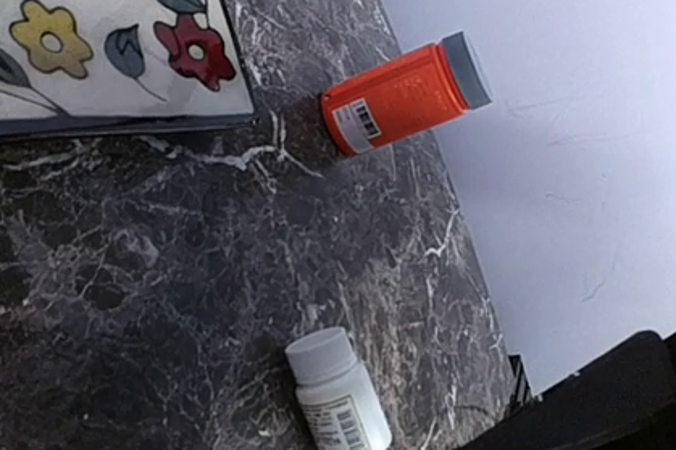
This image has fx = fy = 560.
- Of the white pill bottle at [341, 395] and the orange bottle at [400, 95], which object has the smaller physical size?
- the white pill bottle
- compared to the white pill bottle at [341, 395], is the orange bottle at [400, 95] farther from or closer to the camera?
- farther
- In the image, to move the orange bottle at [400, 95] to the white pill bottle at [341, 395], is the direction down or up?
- down
